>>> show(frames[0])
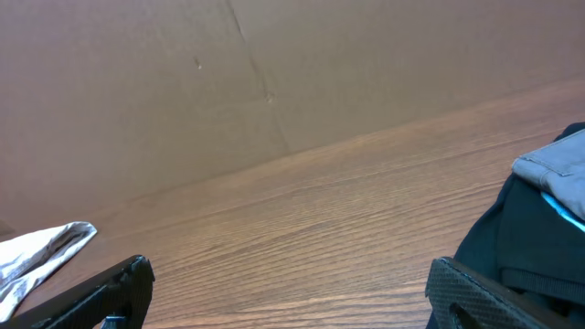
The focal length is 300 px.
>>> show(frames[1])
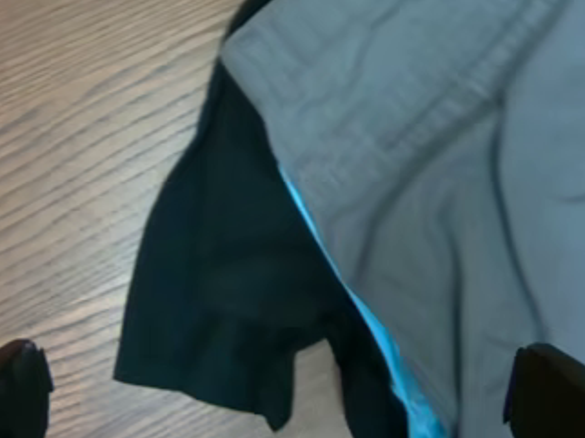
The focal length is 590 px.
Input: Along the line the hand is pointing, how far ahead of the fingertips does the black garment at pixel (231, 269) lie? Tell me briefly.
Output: 200 millimeters along the approach axis.
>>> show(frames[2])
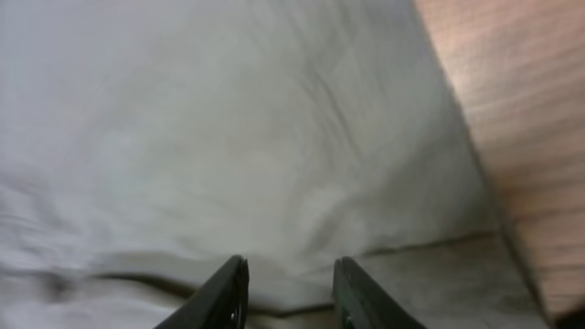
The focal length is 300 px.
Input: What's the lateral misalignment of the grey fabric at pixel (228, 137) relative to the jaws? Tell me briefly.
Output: Best guess: 38 millimeters left.
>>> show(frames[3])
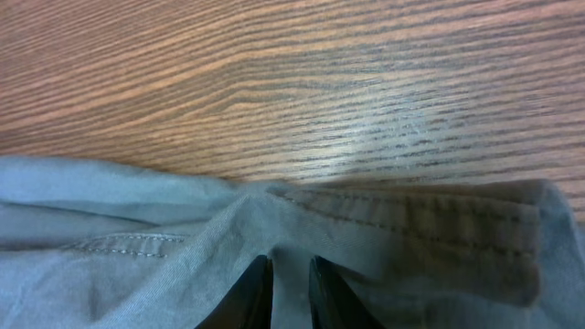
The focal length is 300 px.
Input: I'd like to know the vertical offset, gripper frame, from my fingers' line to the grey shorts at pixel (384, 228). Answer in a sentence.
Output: You need 4 millimeters up.
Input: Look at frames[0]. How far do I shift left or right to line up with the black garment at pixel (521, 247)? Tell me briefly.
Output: 194 millimeters right, more or less.
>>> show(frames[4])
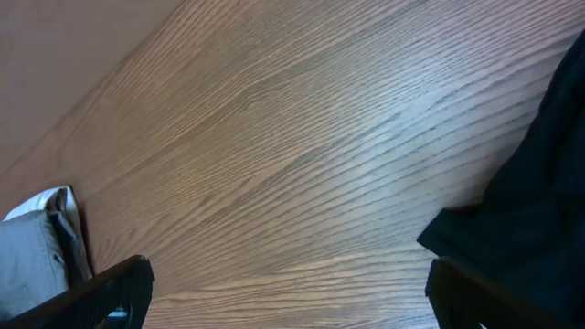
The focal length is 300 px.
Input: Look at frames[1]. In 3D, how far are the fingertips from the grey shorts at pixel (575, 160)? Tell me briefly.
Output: About 282 millimeters straight-line.
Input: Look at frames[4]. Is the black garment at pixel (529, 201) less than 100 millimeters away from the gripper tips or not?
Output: No
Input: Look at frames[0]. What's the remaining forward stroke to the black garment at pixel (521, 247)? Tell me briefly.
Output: Around 125 millimeters forward.
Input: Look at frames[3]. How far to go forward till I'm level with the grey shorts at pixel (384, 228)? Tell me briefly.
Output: Estimated 17 millimeters.
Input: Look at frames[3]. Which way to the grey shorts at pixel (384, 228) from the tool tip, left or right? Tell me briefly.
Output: Right, as far as I can tell.
